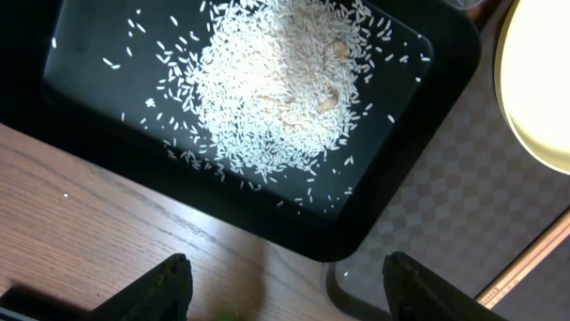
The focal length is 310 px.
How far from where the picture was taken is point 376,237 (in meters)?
0.264

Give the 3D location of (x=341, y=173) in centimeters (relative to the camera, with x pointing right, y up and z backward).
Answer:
(4.6, -1.0, -24.6)

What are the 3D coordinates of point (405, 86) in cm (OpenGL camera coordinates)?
(9.0, 5.5, -22.7)

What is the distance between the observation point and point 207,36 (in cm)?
21.3

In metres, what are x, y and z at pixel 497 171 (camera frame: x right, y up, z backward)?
(0.175, -0.009, -0.248)

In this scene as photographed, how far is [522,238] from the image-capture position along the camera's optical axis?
268 millimetres

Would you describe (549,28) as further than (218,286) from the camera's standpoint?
No

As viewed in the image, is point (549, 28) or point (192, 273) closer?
point (549, 28)

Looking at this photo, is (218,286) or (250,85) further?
(218,286)

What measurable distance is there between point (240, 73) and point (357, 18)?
3.57 inches

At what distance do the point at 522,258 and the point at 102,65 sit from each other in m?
0.385

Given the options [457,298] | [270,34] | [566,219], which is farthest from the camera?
[566,219]

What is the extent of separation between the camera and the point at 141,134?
23.4 centimetres

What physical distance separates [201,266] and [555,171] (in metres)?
0.312

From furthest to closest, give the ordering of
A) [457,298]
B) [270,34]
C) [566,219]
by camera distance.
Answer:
[566,219]
[270,34]
[457,298]

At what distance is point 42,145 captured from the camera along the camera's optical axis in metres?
0.235

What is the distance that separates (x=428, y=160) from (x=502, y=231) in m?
0.100

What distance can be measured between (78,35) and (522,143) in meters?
0.329

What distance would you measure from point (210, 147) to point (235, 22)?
93 mm

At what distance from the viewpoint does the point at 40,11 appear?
0.655ft

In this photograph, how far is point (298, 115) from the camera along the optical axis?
0.228 meters

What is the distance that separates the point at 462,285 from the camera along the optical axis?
0.281 m

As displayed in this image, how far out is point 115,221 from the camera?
25.7 centimetres
